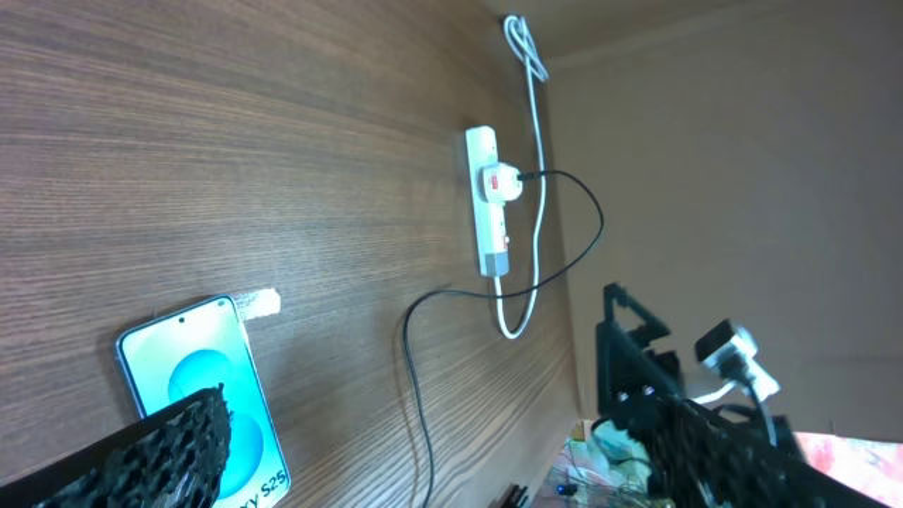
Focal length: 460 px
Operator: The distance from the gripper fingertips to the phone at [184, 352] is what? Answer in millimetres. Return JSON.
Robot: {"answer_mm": 227}
